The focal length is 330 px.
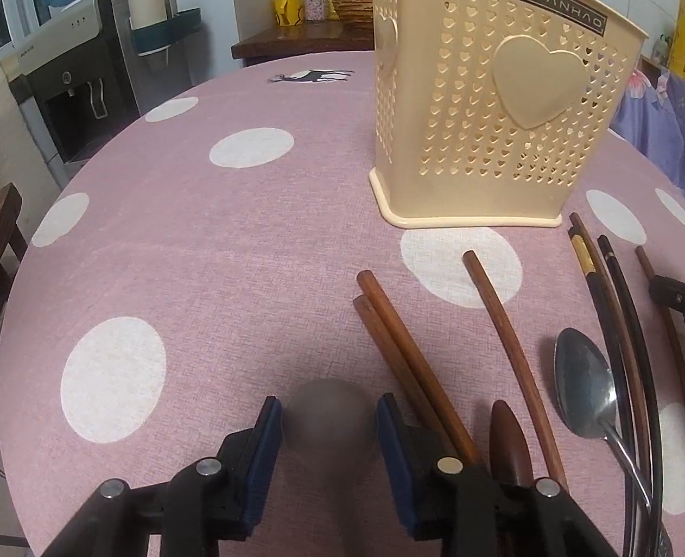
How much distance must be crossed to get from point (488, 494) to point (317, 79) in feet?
1.424

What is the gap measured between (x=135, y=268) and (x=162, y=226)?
1.45 inches

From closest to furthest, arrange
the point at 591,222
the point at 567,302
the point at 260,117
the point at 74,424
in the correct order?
the point at 74,424 < the point at 567,302 < the point at 591,222 < the point at 260,117

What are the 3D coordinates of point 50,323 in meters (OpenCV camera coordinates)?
(-0.183, 0.021, 0.147)

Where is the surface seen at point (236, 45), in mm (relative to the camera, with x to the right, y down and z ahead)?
(-237, -561, 616)

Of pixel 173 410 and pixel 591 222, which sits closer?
pixel 173 410

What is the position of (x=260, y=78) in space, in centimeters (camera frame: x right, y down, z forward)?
(-10.5, -27.2, 38.0)

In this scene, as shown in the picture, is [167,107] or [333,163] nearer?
[333,163]

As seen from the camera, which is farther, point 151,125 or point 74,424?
point 151,125

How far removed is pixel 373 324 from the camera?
14.2 centimetres

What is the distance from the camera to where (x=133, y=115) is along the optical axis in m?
0.575

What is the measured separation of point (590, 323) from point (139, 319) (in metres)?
0.246

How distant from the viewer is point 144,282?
0.165 metres

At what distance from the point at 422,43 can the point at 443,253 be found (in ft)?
0.359

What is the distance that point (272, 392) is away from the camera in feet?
0.420

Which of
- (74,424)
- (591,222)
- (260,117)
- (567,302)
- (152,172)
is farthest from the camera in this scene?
(260,117)

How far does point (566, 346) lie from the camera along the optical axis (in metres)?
0.119

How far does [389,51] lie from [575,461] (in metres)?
0.201

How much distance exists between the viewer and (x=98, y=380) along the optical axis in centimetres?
12.7

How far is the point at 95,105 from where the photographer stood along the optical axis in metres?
0.535

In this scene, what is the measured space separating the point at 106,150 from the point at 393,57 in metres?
0.334

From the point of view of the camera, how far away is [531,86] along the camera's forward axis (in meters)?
0.117

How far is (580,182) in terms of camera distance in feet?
0.792
